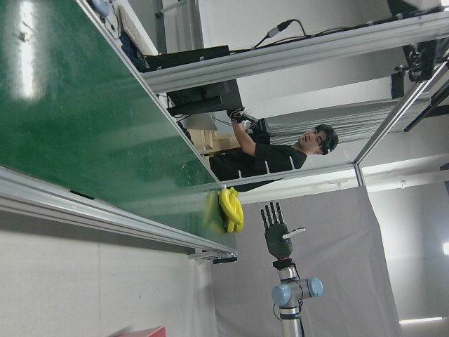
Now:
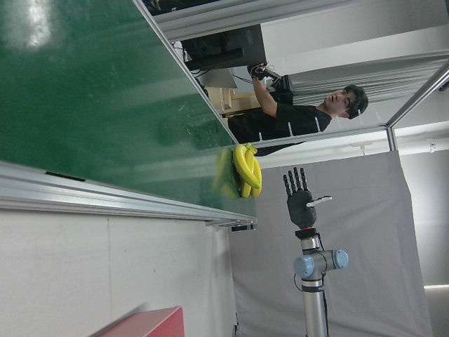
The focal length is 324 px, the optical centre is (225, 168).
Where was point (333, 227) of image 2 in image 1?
[310, 258]
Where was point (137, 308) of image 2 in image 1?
[123, 330]
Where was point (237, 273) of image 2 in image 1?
[220, 308]
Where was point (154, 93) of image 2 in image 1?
[144, 135]
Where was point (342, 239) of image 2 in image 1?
[319, 270]
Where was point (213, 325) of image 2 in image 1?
out of view
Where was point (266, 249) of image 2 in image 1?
[247, 283]
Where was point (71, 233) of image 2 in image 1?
[68, 255]
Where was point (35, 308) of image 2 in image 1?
[37, 318]
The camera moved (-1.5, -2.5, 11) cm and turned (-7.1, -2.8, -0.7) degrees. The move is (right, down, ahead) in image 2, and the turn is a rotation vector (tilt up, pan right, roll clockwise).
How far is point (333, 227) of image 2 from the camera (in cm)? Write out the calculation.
Same point in image 1: (310, 258)
Lens distortion: small
With the camera's turn undone = (310, 258) rotated by (7.1, 2.8, 0.7) degrees = (324, 218)
Disparity in x = 324 - 333 = -9 px, too small to triangulate
Estimated depth: about 167.0 cm
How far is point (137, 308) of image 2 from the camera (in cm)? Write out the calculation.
Same point in image 1: (123, 330)
Lens distortion: small
With the camera's turn undone = (123, 330) rotated by (7.1, 2.8, 0.7) degrees = (143, 280)
Disparity in y = 280 - 308 = -28 px
Pixels from centre = 280 - 168 = 112 px
Depth = (focal length * move down - pixels from centre * move ahead) / disparity = (324 * (-2.5) - 112 * 11) / (-28) = (-810 - 1232) / (-28) = -2042 / (-28) = 72.9 cm
